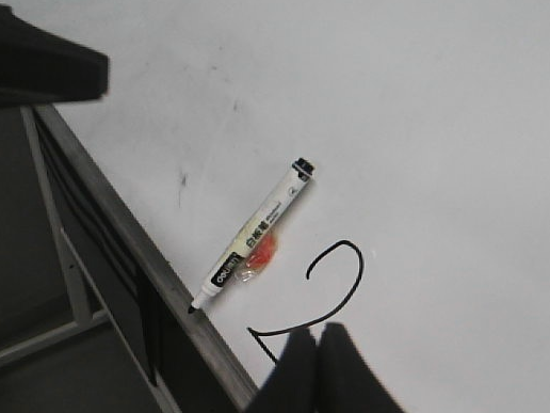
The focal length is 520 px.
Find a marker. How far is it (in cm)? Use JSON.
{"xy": [298, 175], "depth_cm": 35.4}
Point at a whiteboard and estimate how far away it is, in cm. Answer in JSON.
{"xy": [473, 116], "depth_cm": 31.7}
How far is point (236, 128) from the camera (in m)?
0.42
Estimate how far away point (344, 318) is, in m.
0.33
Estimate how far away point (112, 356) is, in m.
1.36
